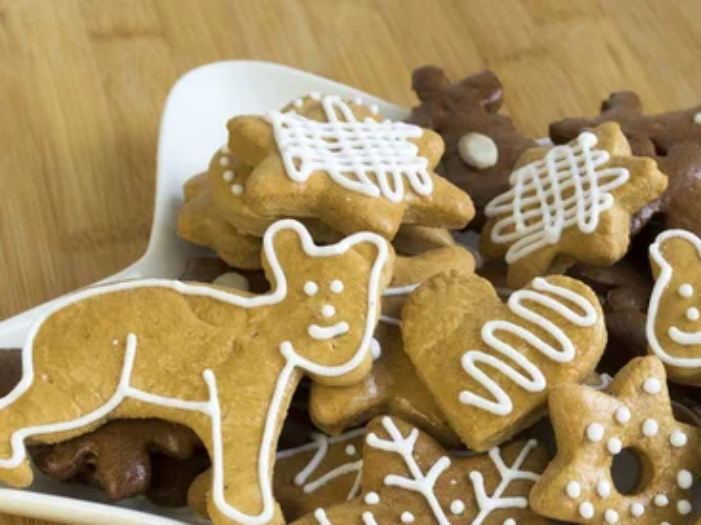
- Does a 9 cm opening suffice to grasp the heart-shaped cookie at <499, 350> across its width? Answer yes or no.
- yes
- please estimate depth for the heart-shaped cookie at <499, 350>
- 38.4 cm
